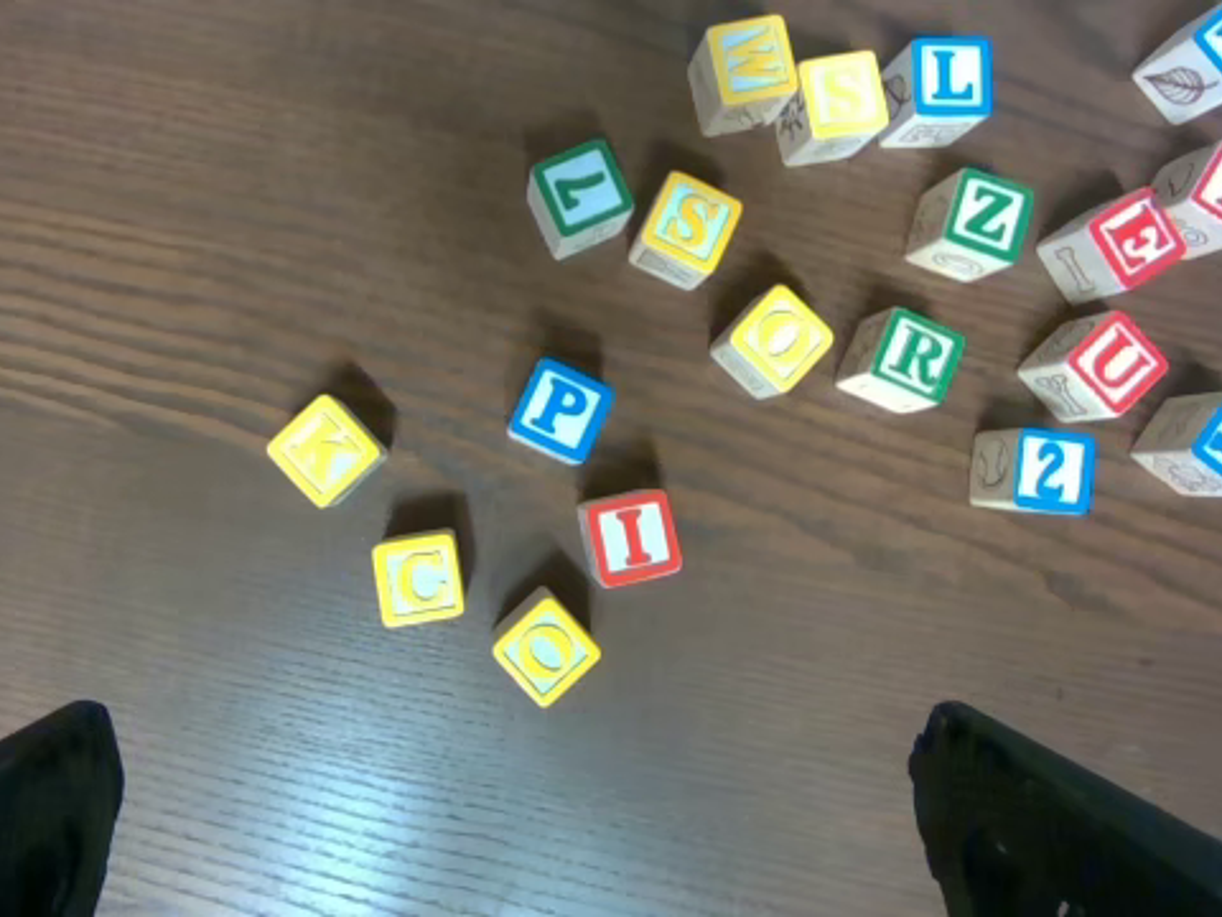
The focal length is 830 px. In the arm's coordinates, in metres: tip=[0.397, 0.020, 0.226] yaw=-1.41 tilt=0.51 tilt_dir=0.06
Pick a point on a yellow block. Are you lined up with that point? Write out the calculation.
Yellow block: at (416, 561)
Where the gripper would land: (474, 575)
Error right in the image: about -0.021 m
Error up in the image: about 0.007 m
Image right, in the arm's axes = (cos(yaw), sin(yaw)) = (cos(-1.41), sin(-1.41)) = (0.160, -0.987)
Image up, in the arm's axes = (-sin(yaw), cos(yaw)) = (0.987, 0.160)
Move = error right * image right + error up * image up = -0.021 * (0.160, -0.987) + 0.007 * (0.987, 0.160) = (0.004, 0.022) m
Goal = tip + move = (0.397, 0.020) + (0.004, 0.022) = (0.401, 0.042) m
Length of the move = sqrt(0.004^2 + 0.022^2) = 0.022 m
Lined up (within 0.02 m)? 0.022 >= 0.02, so no
